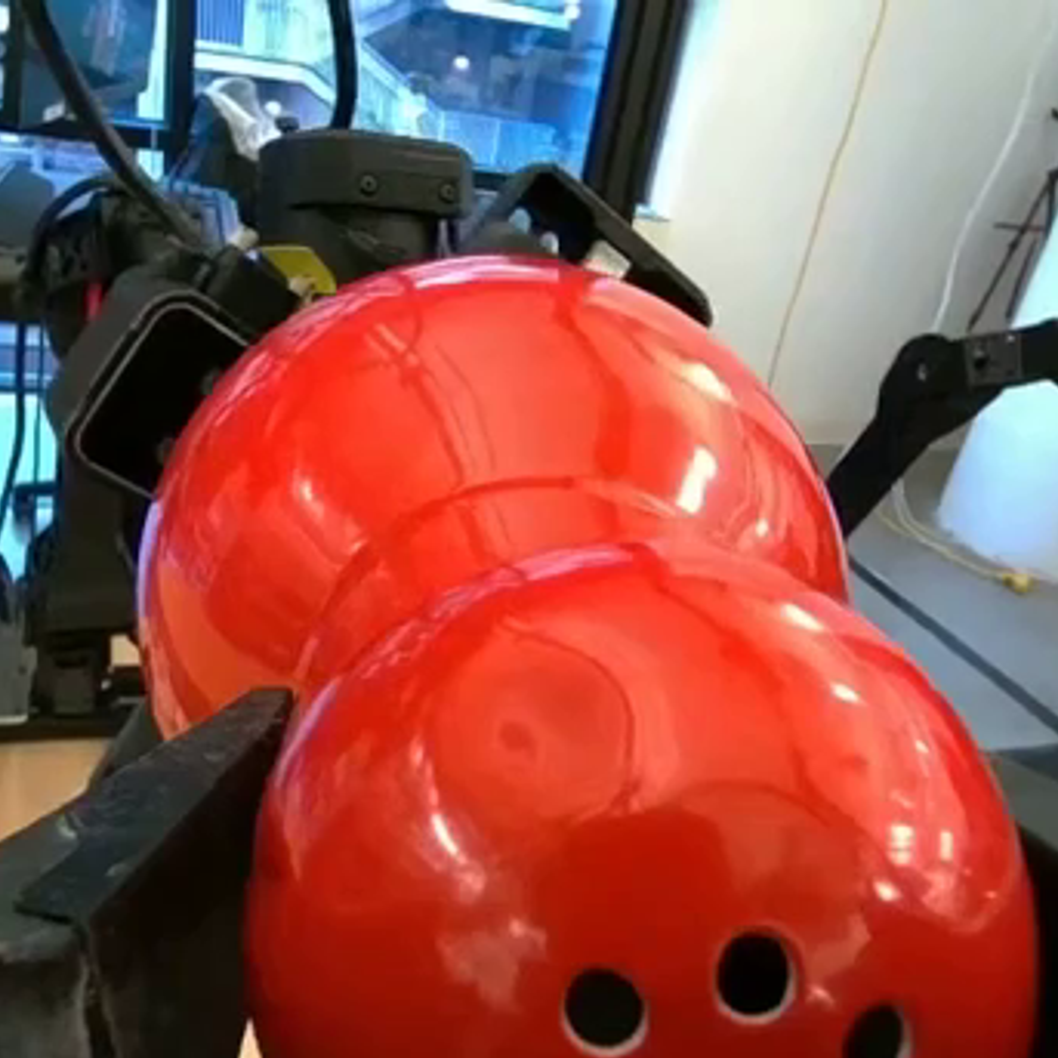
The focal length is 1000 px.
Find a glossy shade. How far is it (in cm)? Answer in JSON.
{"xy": [636, 800], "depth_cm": 6.6}
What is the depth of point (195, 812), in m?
0.08
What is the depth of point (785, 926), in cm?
6.3
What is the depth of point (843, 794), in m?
0.07
